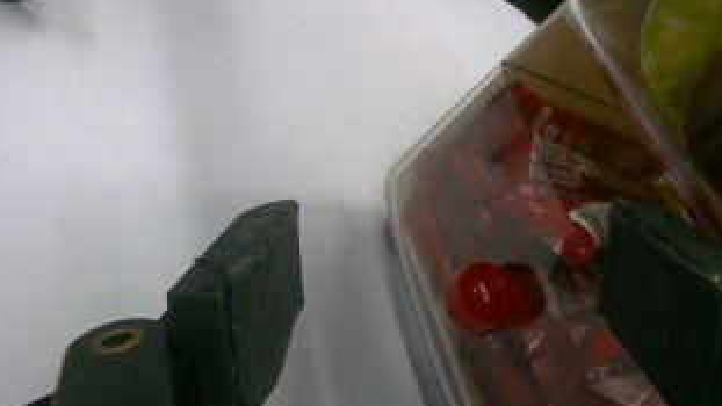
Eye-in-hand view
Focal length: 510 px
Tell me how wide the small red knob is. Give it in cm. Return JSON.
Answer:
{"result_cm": 1.6}
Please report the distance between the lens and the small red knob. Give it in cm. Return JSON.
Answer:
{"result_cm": 11.8}
